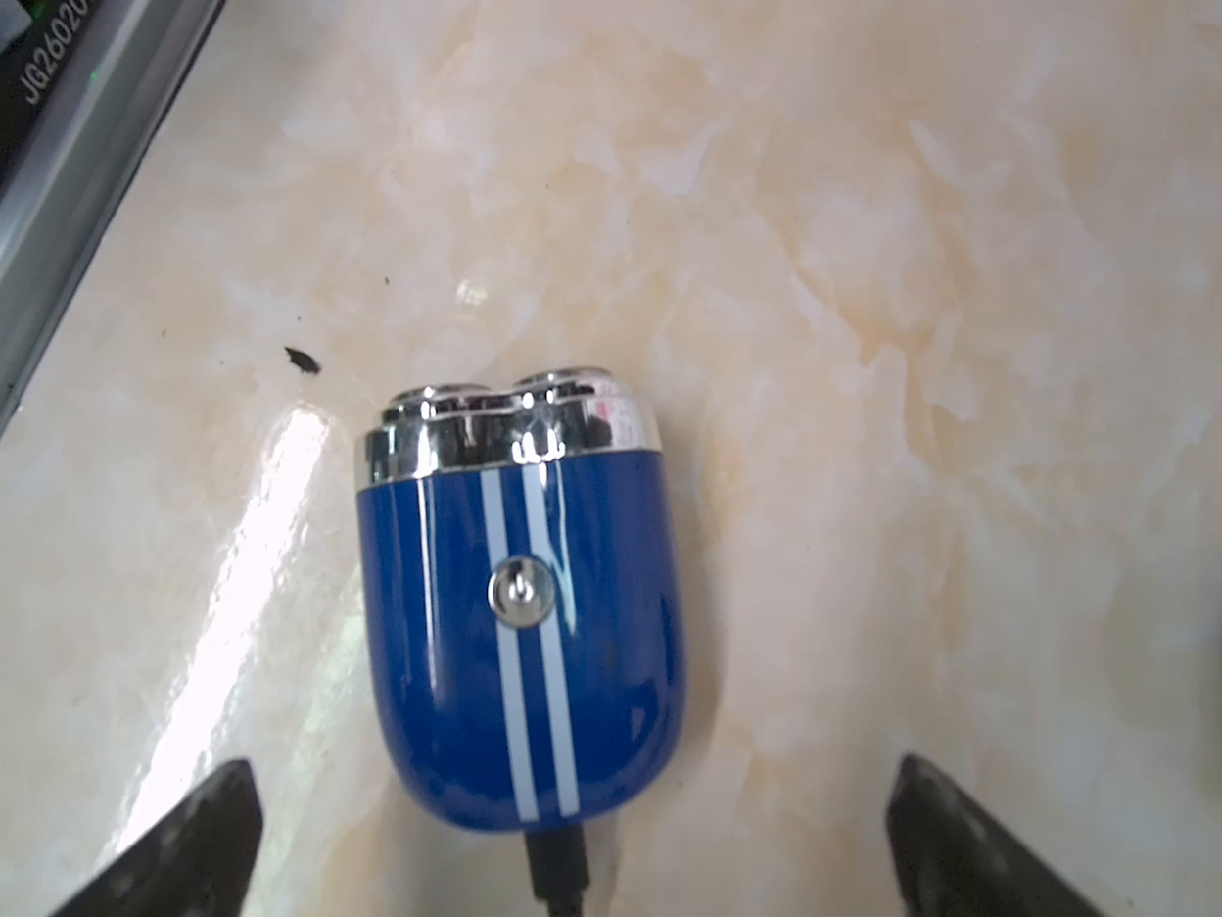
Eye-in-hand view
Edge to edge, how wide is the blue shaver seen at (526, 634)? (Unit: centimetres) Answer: Just about 5.1 cm.
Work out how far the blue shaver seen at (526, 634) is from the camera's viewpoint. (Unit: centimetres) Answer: About 9.9 cm from the camera.
